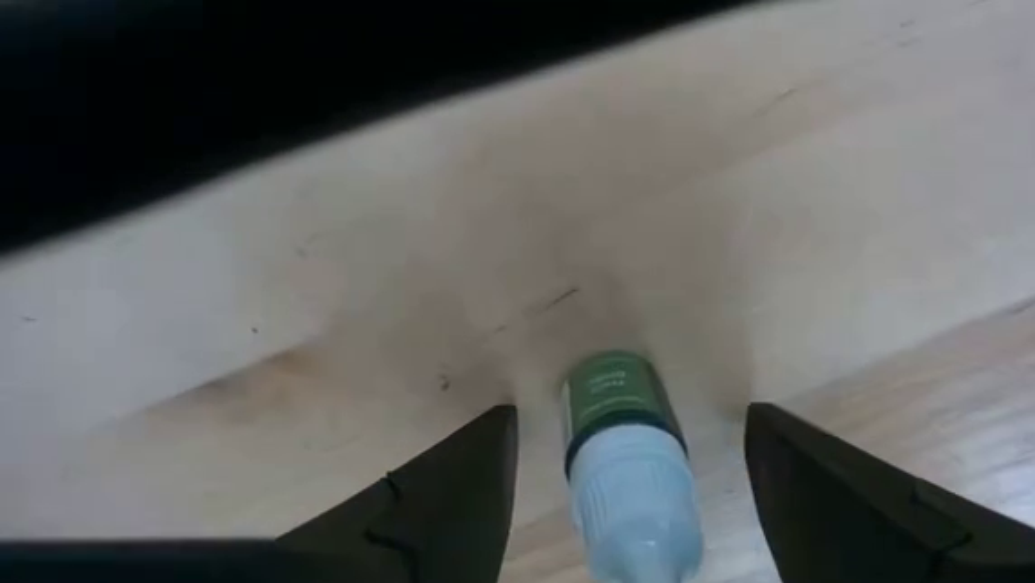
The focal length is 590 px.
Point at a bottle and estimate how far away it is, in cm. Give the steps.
Location: (628, 473)
Edges: (570, 501), (691, 482)
Size in pixels = √((691 − 570)² + (501 − 482)²) = 122 px
Actual size ≈ 1.7 cm
Depth = focal length × actual size / size in pixels = 590 × 1.7 / 122 = 8.2 cm
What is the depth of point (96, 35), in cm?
8.5
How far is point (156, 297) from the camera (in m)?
0.101
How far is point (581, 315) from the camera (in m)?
0.106
